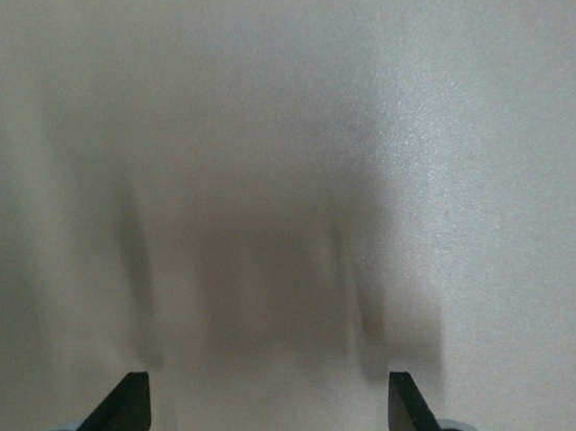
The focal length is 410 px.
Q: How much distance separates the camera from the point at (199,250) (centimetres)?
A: 16.1 cm
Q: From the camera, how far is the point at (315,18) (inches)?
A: 5.8 in
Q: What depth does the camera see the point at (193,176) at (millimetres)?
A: 158 mm
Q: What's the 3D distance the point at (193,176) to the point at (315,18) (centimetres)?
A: 7.4 cm
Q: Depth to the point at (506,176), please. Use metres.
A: 0.146 m
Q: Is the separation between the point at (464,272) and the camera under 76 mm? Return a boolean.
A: false
